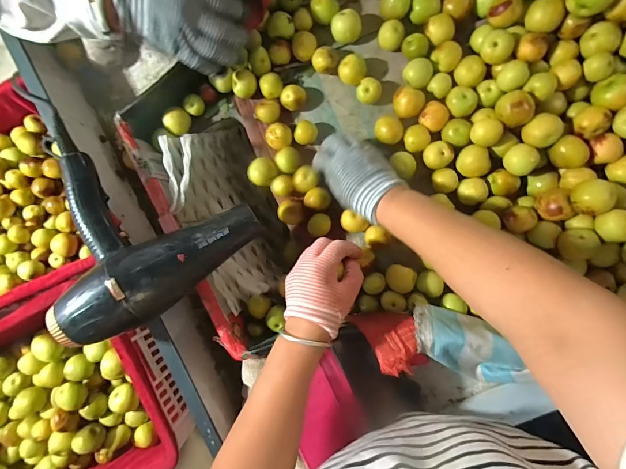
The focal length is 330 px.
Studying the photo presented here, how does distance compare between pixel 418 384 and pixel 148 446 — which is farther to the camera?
pixel 148 446

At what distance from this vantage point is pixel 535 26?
398 mm

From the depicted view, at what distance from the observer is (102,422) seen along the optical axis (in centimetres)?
58.3

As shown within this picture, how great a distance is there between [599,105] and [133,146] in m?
0.58

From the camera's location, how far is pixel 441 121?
439mm

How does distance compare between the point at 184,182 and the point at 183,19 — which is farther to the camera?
the point at 184,182

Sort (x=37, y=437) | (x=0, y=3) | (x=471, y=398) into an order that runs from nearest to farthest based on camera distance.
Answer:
(x=0, y=3) < (x=471, y=398) < (x=37, y=437)

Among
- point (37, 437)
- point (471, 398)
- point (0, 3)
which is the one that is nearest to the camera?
point (0, 3)

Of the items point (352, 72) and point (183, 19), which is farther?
point (352, 72)

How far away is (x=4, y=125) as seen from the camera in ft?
1.99

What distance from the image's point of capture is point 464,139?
42.8 cm

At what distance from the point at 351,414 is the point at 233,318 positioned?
0.684ft

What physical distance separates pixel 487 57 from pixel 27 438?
37.20 inches

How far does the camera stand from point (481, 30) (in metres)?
0.43

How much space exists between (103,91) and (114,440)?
0.61 metres

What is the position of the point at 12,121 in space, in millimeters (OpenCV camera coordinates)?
(-553, -208, 607)

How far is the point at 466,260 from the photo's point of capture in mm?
303

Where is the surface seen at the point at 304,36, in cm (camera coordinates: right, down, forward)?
(-1.2, -27.3, 45.4)

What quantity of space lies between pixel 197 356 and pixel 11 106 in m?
0.56

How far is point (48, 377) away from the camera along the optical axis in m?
0.56

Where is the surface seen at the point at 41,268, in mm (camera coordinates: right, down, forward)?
(-505, 63, 614)

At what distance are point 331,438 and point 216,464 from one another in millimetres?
169

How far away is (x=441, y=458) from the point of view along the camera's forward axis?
0.24 metres
